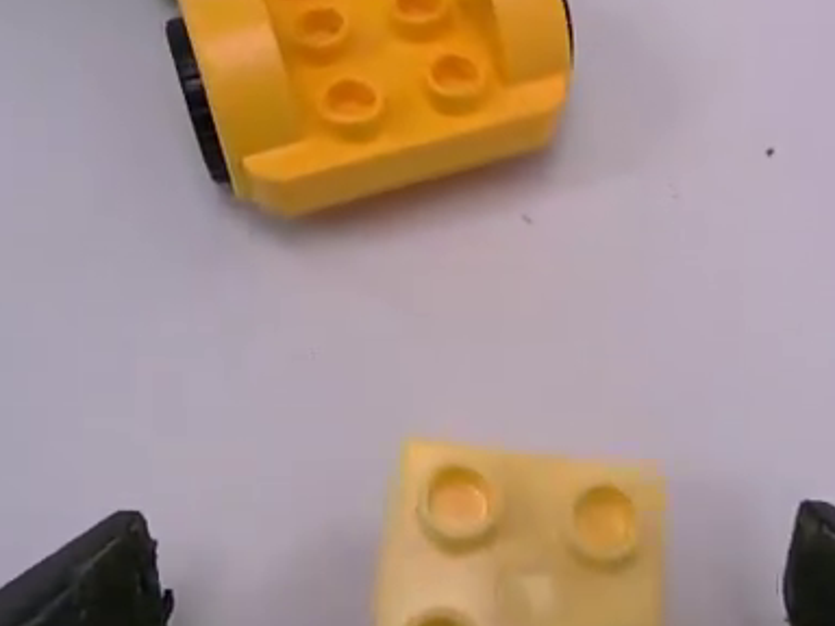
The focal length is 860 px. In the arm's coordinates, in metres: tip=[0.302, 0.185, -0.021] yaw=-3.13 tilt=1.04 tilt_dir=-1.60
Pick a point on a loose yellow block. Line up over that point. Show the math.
Loose yellow block: at (520, 590)
Going straight down, the gripper lands at: (473, 554)
Error right in the image: about 0.004 m
Error up in the image: about -0.004 m
Image right, in the arm's axes = (cos(yaw), sin(yaw)) = (cos(-3.13), sin(-3.13)) = (-1.000, -0.012)
Image up, in the arm's axes = (-sin(yaw), cos(yaw)) = (0.012, -1.000)
Move = error right * image right + error up * image up = 0.004 * (-1.000, -0.012) + (-0.004) * (0.012, -1.000) = (-0.004, 0.004) m
New position = tip + move = (0.302, 0.185) + (-0.004, 0.004) = (0.298, 0.189) m
Distance to move = sqrt((-0.004)^2 + 0.004^2) = 0.006 m
Already lined up (within 0.02 m)? 0.006 < 0.02, so yes
